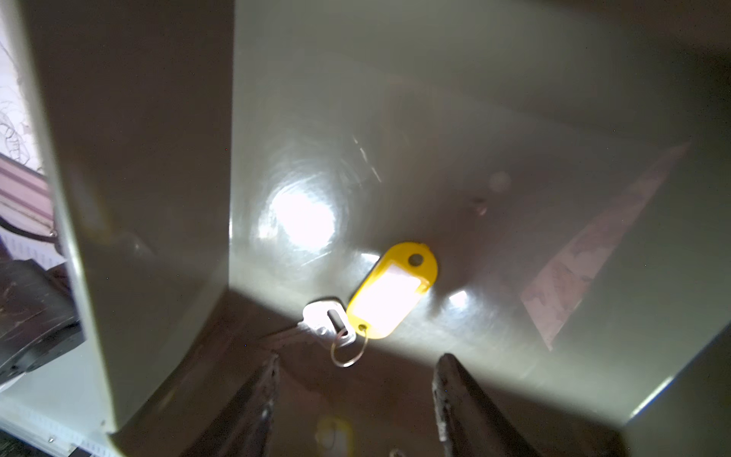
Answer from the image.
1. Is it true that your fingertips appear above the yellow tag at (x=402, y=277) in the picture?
No
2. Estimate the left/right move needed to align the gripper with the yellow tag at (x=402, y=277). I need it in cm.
Right 1.6 centimetres
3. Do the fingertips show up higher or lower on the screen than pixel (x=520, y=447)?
Higher
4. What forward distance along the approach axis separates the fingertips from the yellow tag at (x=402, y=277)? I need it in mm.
19 millimetres
